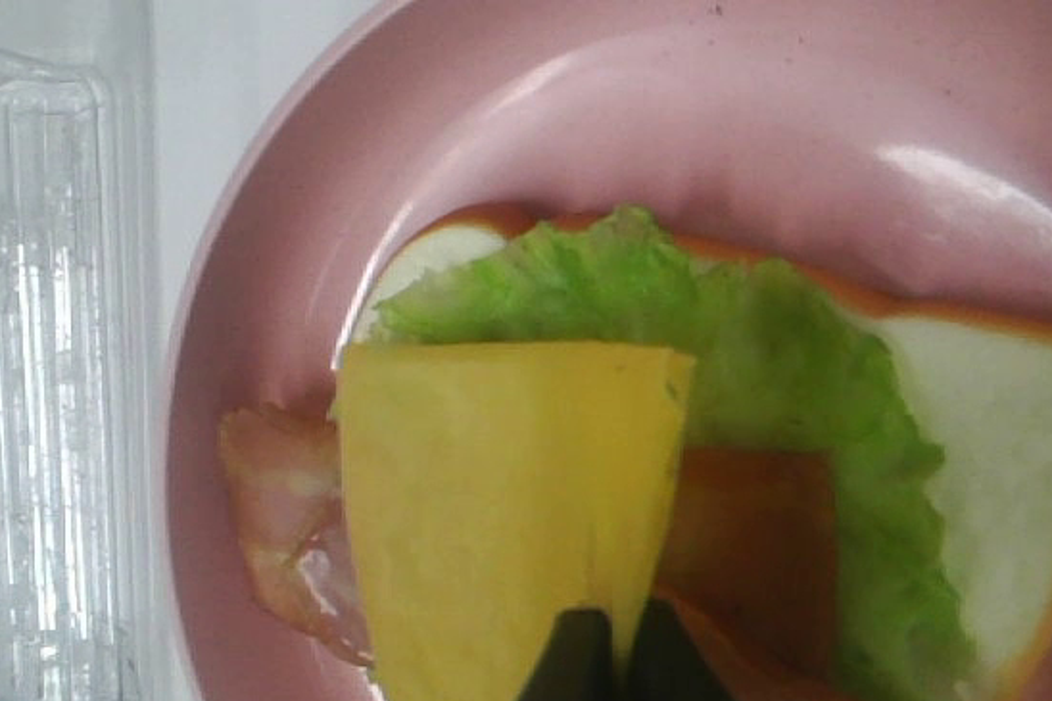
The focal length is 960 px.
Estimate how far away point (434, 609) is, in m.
0.15
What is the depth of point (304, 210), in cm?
17.9
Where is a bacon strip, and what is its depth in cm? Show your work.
Position in the image: (279, 456)
Opposite edges: (272, 406), (307, 632)
Span in the image = sqrt((307 - 272)^2 + (632 - 406)^2) = 229 px
Actual span ≈ 4.4 cm
Distance = focal length * actual span / span in the image = 960 * 4.4 / 229 = 18.4 cm
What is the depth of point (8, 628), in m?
0.27
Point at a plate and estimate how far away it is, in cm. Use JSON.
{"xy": [1004, 154], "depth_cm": 13.9}
